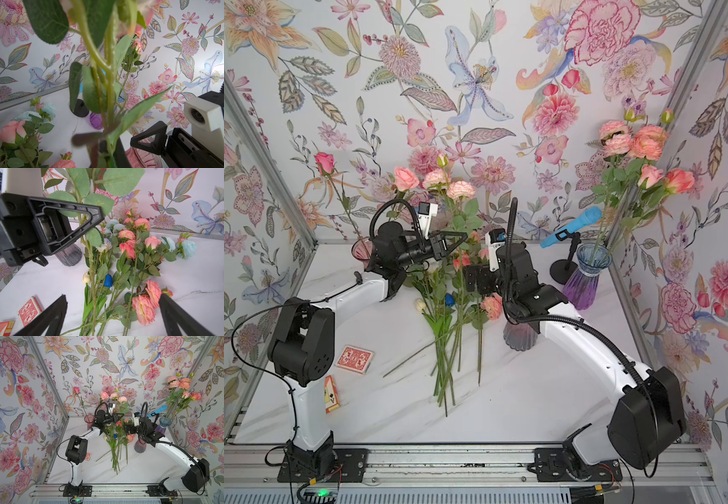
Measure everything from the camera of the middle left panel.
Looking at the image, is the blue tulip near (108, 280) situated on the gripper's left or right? Left.
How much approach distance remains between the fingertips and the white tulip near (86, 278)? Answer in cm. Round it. 22 cm.
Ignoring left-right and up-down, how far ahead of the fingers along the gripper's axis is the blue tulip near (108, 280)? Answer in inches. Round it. 8 in.
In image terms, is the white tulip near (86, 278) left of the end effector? Yep.
